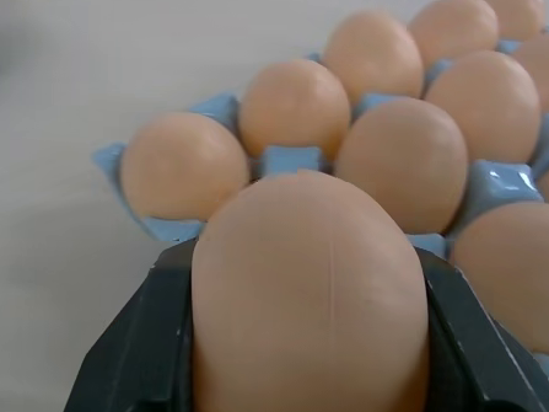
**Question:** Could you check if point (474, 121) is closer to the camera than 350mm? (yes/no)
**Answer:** yes

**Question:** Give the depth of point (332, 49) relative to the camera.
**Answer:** about 19.0cm

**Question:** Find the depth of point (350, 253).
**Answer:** about 6.8cm

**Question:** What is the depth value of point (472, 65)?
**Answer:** about 16.7cm

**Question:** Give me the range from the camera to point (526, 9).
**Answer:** about 22.9cm

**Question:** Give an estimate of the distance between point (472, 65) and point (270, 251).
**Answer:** about 13.1cm

